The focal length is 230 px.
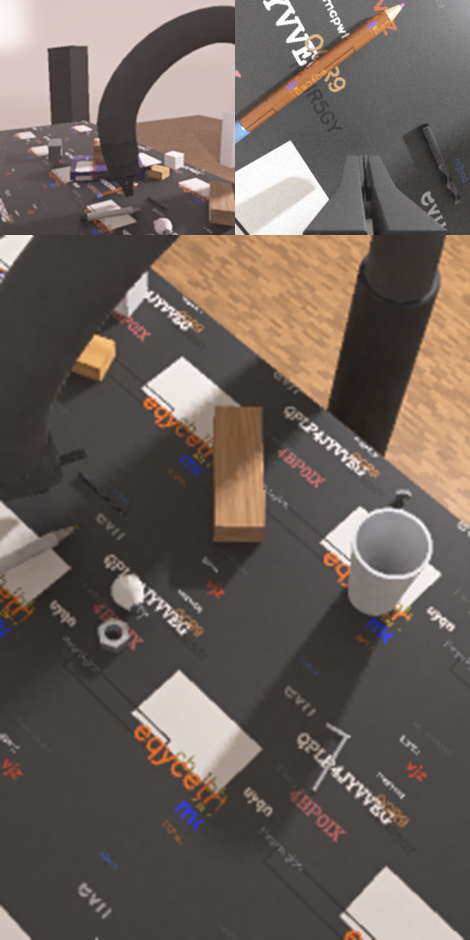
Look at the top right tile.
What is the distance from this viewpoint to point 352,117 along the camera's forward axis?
136 millimetres

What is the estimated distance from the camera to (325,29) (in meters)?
0.124

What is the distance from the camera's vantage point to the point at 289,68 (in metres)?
0.124

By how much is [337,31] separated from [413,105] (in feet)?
0.208

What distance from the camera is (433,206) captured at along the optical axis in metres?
0.161

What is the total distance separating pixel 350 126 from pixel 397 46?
5.4 centimetres

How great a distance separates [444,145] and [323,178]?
0.083 meters

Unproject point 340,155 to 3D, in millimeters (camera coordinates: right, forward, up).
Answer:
(-7, 140, -23)

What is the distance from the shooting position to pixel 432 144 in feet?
0.472

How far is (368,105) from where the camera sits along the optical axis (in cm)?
13.7

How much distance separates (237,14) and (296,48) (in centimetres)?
3.2

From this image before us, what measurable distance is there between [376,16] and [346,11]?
0.68 inches

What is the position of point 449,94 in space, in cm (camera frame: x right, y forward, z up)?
(6.2, 14.7, 1.5)

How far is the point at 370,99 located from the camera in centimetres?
13.7

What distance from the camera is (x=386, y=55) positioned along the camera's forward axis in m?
0.133

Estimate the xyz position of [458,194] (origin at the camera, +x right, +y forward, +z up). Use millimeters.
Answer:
(76, 164, -56)

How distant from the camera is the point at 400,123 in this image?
14.4 cm

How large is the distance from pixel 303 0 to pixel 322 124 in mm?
67
